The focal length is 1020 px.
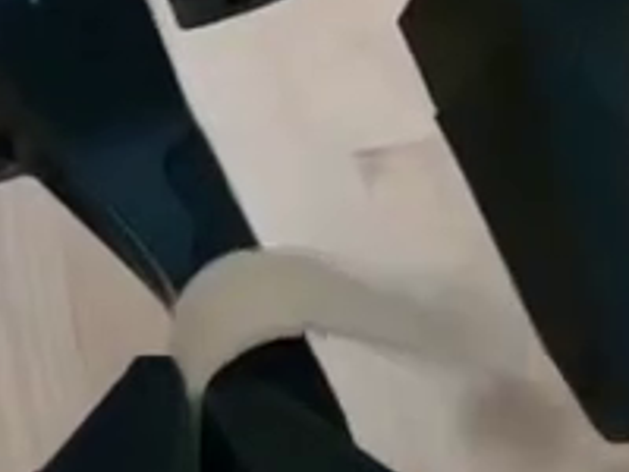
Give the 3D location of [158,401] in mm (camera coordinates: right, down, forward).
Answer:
(-14, 15, 92)

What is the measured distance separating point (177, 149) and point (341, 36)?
9.41 inches

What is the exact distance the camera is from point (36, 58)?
0.12m

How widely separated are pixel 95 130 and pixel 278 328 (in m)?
0.03

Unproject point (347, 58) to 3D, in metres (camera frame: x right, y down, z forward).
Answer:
(0.009, -0.059, 0.346)

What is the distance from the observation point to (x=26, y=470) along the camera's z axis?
0.826 ft

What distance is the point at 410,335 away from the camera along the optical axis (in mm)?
283

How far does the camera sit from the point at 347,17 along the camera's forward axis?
1.172ft

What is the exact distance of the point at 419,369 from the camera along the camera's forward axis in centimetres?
28.4

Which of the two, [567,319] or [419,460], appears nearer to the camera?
[567,319]

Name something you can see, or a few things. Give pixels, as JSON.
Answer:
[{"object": "tan rubber band", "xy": [287, 309]}]

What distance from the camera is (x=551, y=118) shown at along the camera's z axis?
12.9 centimetres

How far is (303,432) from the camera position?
8.7 centimetres

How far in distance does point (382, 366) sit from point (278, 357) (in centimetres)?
17.5

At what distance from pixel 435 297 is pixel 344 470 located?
22.0cm

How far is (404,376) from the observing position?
282 millimetres
